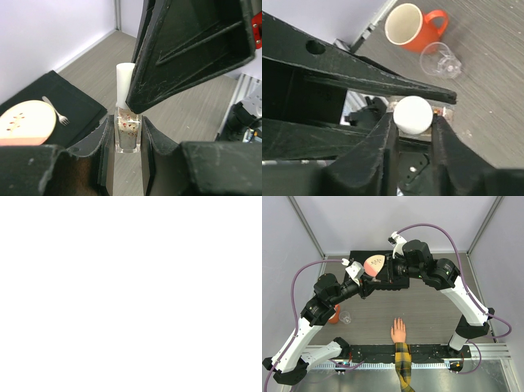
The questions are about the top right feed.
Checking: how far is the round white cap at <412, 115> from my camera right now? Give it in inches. About 5.0in from the camera.
